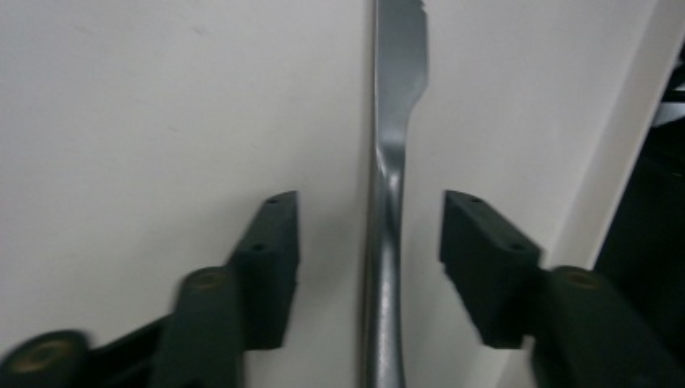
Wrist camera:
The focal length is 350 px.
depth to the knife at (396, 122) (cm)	12.4
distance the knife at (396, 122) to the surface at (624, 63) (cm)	12.5
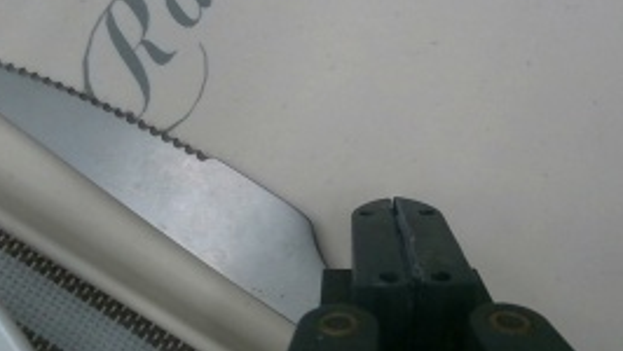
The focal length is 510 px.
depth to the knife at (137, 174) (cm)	11.6
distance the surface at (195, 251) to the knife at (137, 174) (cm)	2.2
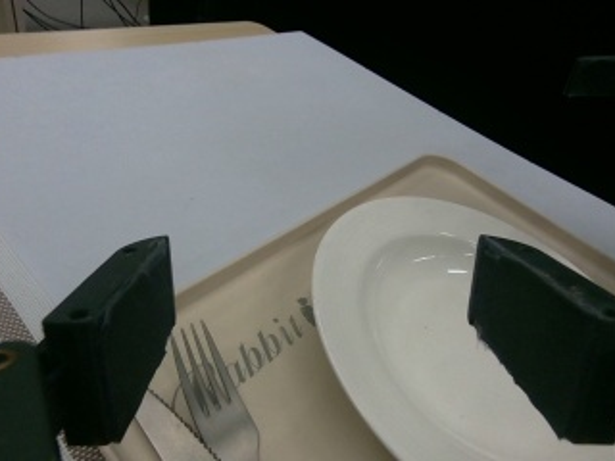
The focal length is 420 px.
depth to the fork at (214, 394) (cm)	19.3
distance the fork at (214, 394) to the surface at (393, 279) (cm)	14.0
